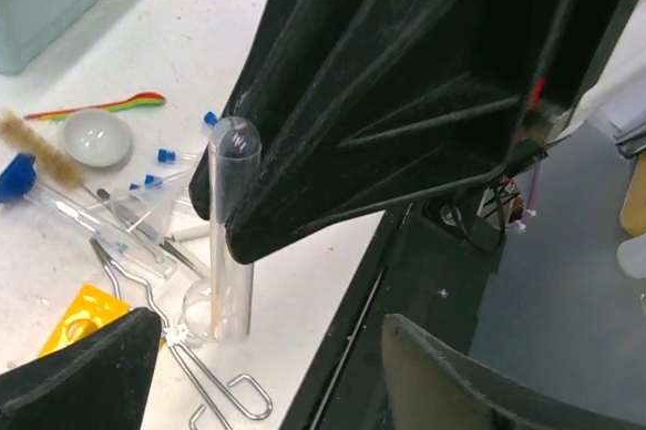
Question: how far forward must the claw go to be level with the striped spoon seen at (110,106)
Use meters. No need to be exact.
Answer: 0.37 m

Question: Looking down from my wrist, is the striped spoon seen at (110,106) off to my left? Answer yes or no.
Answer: yes

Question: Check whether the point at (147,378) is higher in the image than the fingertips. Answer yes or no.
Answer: no

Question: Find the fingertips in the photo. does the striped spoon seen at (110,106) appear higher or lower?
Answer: higher

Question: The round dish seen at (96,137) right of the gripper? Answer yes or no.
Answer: no

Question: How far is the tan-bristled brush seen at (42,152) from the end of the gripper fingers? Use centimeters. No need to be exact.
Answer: 40 cm

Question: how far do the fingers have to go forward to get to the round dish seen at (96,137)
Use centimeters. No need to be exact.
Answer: 32 cm

